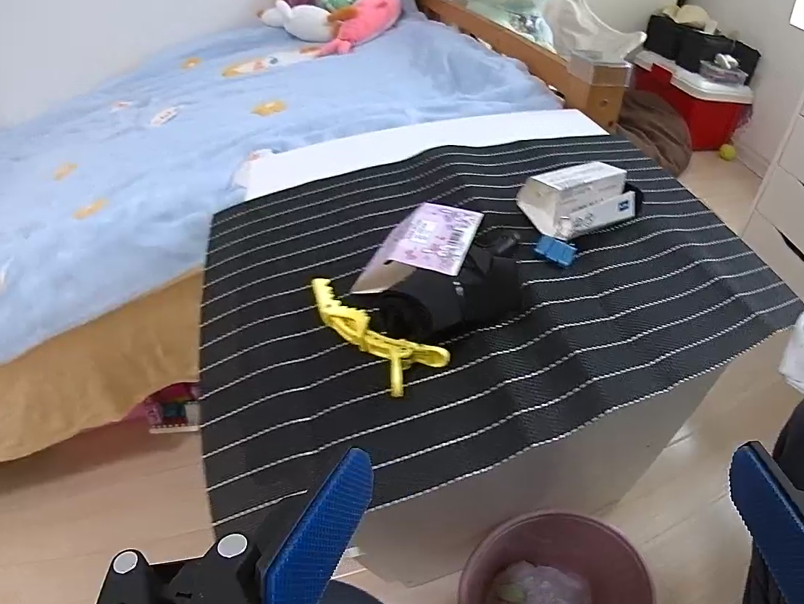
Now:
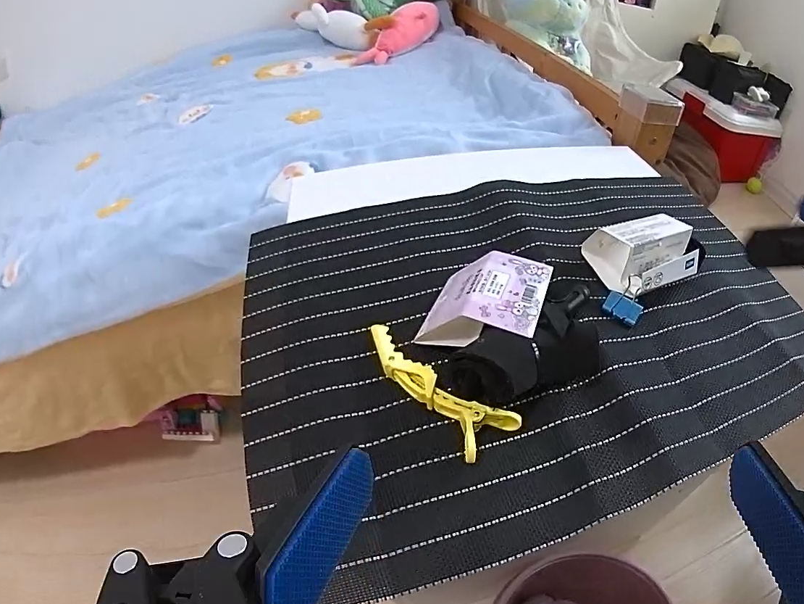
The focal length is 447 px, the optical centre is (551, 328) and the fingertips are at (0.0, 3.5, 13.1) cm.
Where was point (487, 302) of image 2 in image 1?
[414, 246]
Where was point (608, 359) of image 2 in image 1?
[537, 297]
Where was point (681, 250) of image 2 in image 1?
[615, 193]
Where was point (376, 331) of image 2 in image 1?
[316, 285]
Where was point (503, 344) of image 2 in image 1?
[426, 282]
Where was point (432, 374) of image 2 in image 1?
[364, 317]
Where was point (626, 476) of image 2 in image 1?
[554, 407]
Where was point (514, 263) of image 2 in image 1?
[444, 212]
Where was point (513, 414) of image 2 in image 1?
[439, 349]
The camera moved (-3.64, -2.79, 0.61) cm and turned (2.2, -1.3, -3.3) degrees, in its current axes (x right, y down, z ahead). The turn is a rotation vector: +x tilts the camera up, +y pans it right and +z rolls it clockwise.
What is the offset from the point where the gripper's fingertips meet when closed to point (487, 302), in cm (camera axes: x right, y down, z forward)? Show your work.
Same point in image 1: (414, 246)
Lens distortion: too large to triangulate
Depth by eye ≈ 24.8 cm
Right of the camera = (x − centre x) × depth ÷ focal length = (487 − 551) × 24.8 ÷ 447 = -3.6 cm
Down from the camera = (y − centre y) × depth ÷ focal length = (302 − 328) × 24.8 ÷ 447 = -1.4 cm
Offset = (right, down, depth) − fingertips = (-3.6, -1.4, 24.8) − (0.0, 3.5, 13.1) = (-3.6, -4.9, 11.7) cm
Would the fingertips close on that exact spot? no
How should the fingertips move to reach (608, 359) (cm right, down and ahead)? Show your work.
Same point in image 1: (537, 297)
Lens distortion: small
Without the rotation = (537, 297) rotated by (-2.2, 1.3, 3.3) degrees = (548, 314)
Parallax in x = 548 − 608 = -60 px
Pixels from centre = 548 − 551 = -3 px
Depth = (focal length × move right − pixels from centre × move ahead) ÷ parallax = (447 × (-3.64) − (-3) × 0.61) ÷ (-60) = (-1627.08 − (-1.83)) ÷ (-60) = -1625.25 ÷ (-60) = 27.1 cm
Right of the camera = (x − centre x) × depth ÷ focal length = (608 − 551) × 27.1 ÷ 447 = 3.5 cm
Down from the camera = (y − centre y) × depth ÷ focal length = (359 − 328) × 27.1 ÷ 447 = 1.9 cm
Offset = (right, down, depth) − fingertips = (3.5, 1.9, 27.1) − (0.0, 3.5, 13.1) = (3.5, -1.6, 14.0) cm
Would the fingertips close on that exact spot? no
